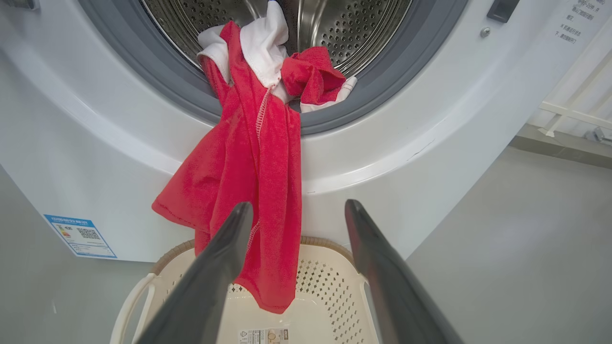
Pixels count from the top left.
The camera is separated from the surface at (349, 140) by 10.3 inches.
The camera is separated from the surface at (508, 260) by 20.2 inches.
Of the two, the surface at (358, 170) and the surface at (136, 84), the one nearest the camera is the surface at (136, 84).
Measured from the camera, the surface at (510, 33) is 7.5 inches away.
